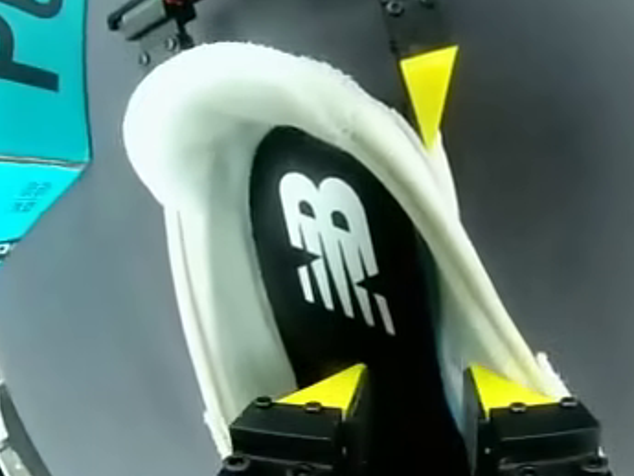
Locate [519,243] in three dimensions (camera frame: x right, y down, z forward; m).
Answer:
(0.086, 0.003, 0.151)

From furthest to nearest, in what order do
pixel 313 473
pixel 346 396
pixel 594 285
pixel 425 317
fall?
pixel 594 285, pixel 425 317, pixel 346 396, pixel 313 473

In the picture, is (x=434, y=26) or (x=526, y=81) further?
(x=526, y=81)

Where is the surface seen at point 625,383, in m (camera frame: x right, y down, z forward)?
(0.146, 0.076, 0.136)

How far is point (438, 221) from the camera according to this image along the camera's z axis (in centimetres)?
9.2

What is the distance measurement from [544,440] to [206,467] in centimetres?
22.7

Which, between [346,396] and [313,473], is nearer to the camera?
[313,473]

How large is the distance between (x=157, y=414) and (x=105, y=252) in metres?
0.11

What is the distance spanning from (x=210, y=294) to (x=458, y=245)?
69 mm

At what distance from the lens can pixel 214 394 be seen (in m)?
0.10

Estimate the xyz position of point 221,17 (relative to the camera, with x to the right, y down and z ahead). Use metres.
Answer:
(-0.062, -0.121, 0.191)

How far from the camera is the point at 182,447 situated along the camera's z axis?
225 millimetres

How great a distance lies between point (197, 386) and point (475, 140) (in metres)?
0.20

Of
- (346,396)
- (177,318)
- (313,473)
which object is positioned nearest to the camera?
(313,473)

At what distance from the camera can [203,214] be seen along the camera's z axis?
10.4 cm

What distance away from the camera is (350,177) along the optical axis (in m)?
0.12

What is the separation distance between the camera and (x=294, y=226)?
0.419 feet

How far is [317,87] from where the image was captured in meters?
0.09

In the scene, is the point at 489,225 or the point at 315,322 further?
the point at 489,225

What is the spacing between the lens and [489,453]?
7.2 centimetres

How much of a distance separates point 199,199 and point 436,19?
93 millimetres

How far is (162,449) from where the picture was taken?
0.762ft

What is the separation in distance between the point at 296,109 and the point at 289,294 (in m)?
0.07
